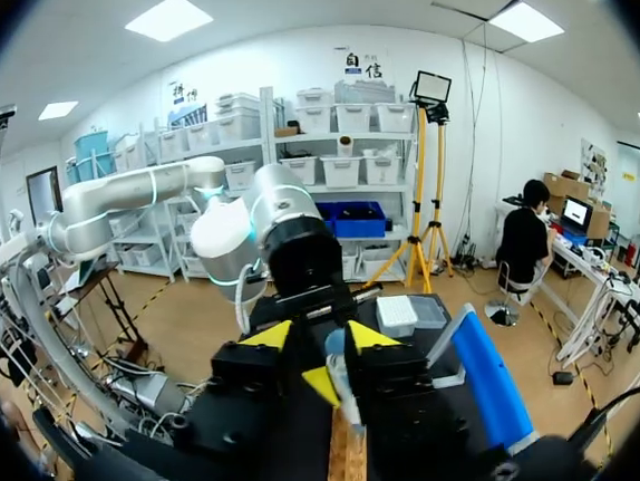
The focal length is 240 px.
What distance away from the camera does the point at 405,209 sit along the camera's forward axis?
7.231 ft

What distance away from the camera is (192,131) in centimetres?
171.5

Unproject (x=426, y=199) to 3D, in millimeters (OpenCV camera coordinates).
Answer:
(1106, -428, 2246)

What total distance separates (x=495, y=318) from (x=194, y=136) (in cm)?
307.6

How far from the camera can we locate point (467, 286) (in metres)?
2.01

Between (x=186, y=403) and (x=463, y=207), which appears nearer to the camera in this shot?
(x=186, y=403)

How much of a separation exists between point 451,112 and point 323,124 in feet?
4.56

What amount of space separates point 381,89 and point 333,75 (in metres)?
0.49

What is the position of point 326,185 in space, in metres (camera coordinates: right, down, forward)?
(0.048, -0.435, 1.841)

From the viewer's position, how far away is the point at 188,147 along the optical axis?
185.2 centimetres

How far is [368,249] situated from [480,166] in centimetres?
158.1

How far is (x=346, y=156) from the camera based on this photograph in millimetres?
1621

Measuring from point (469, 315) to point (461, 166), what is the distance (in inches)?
91.78

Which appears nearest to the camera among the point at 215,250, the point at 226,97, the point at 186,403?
the point at 215,250

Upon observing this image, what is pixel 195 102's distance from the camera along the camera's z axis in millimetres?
2052

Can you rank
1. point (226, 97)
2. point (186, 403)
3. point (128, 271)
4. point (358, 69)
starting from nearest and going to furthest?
point (186, 403), point (226, 97), point (358, 69), point (128, 271)

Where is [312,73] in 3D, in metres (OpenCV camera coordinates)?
(-0.074, -1.642, 1.889)

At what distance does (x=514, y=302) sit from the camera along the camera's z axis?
5.333 feet

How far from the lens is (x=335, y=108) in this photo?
1.67 meters

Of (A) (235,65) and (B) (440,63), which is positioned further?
(A) (235,65)

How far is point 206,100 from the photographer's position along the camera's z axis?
2.05 metres

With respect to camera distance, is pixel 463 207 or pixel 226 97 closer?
pixel 226 97

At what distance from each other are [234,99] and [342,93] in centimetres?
102.2
